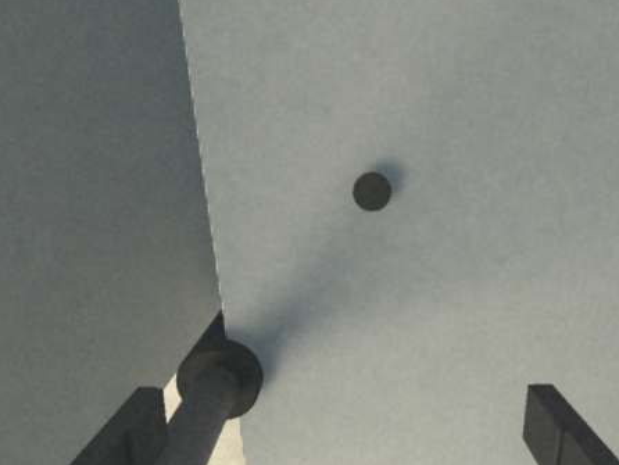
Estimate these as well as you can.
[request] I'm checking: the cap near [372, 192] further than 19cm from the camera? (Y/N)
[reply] Y.
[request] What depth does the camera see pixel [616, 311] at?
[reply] Approximately 0.381m.
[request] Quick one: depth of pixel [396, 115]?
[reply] Approximately 0.358m.
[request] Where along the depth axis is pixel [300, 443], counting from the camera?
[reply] Approximately 0.472m.
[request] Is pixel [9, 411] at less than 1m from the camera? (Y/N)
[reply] Y.
